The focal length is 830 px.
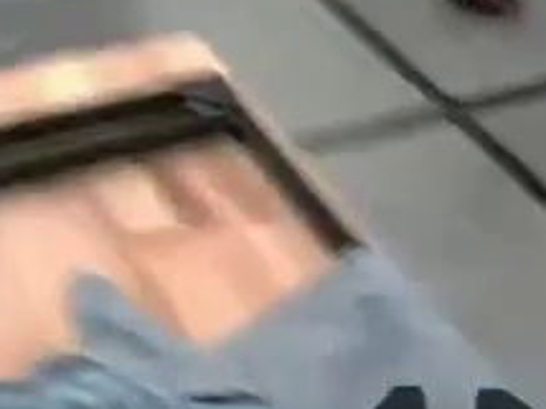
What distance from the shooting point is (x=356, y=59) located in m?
2.743

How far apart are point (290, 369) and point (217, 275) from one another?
12.5 cm

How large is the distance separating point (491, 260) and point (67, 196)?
4.664 ft

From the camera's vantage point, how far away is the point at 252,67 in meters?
2.685

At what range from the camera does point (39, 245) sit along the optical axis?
0.714 m

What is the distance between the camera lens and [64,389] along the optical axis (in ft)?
1.835

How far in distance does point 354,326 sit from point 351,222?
0.451 feet

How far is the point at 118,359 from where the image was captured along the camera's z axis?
60.2 centimetres

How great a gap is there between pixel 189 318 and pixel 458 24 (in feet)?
8.376

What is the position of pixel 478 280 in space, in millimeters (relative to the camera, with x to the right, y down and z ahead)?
(495, 182, 1922)

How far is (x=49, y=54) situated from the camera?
2.685m

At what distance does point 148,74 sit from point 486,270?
1249mm

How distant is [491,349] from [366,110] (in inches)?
38.83

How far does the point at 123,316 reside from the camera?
0.633 metres

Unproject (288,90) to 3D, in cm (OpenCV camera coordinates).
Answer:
(5.6, -34.6, 258.2)

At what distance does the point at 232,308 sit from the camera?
0.658 m

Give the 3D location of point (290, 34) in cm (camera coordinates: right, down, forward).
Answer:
(7.2, -57.1, 286.6)

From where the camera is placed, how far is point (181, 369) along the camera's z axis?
0.593 meters
